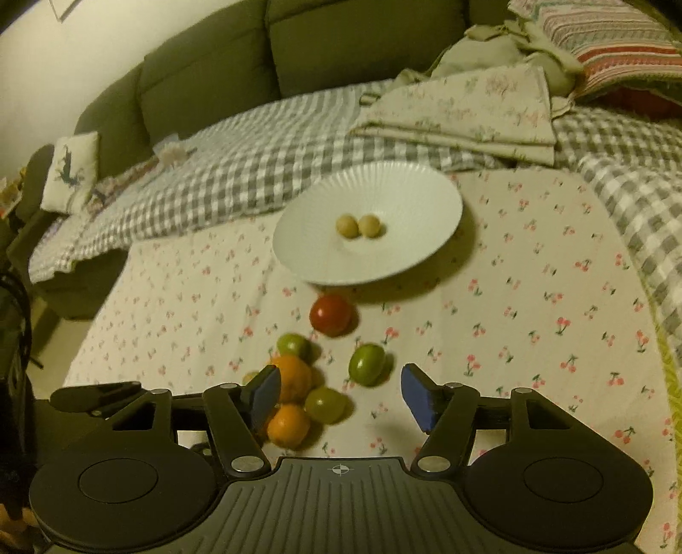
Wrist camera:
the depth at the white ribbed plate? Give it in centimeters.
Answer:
approximately 35.9cm
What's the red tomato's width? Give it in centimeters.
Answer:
approximately 3.7cm
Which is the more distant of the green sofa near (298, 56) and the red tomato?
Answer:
the green sofa
